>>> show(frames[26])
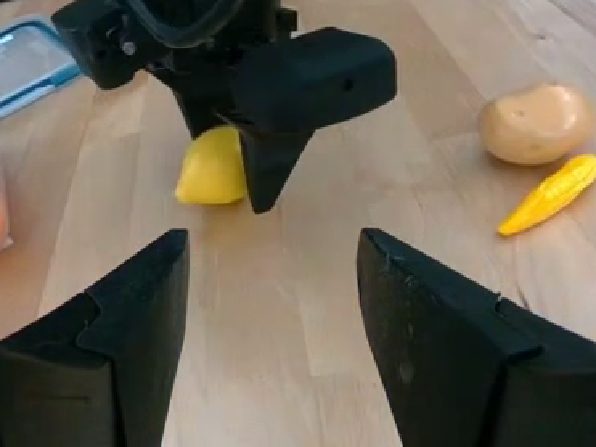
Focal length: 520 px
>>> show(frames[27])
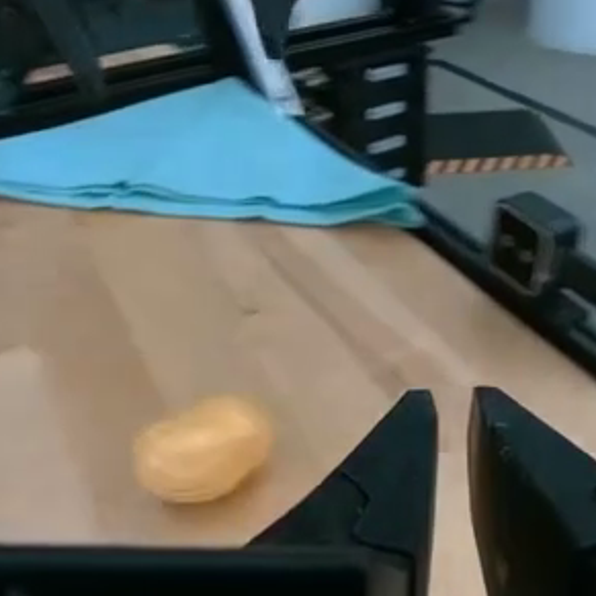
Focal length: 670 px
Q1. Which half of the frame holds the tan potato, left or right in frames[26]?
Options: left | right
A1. right

